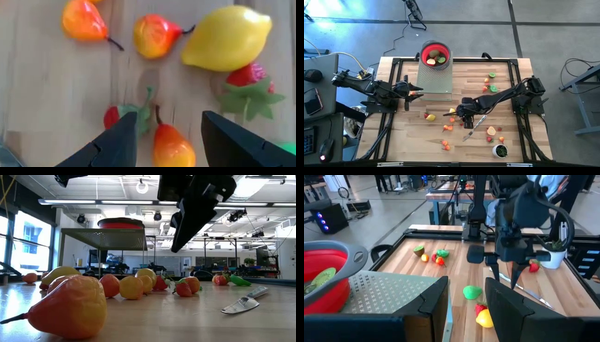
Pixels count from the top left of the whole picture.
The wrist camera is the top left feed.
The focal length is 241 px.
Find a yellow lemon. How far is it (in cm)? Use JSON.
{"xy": [227, 38], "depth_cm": 15.3}
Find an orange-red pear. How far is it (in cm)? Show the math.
Position in the image: (173, 153)
Endpoints: (154, 141), (188, 141)
Apparent size = 188 − 154 = 34 px
True size ≈ 2.3 cm
Depth = focal length × true size ÷ apparent size = 241 × 2.3 ÷ 34 = 16.3 cm
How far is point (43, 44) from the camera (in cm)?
19.4
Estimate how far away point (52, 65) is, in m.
0.192
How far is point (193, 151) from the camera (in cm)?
16.2
